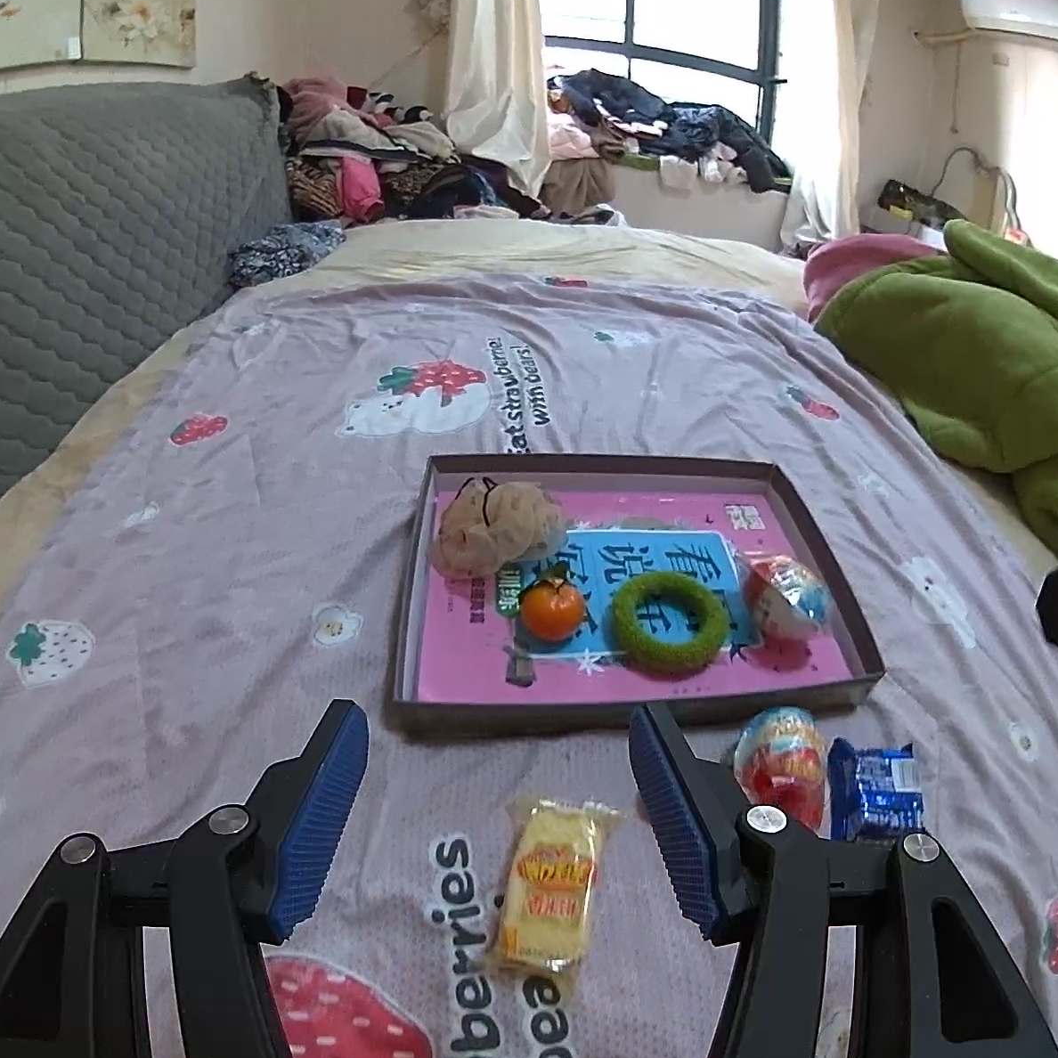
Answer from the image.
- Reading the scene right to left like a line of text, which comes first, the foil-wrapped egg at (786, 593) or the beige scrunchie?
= the foil-wrapped egg
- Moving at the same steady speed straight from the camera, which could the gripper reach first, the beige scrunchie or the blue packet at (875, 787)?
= the blue packet
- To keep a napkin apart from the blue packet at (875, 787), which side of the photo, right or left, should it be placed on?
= left
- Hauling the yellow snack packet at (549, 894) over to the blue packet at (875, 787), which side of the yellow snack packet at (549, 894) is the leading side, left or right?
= right
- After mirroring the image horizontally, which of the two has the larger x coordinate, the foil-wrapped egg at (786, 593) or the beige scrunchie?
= the beige scrunchie
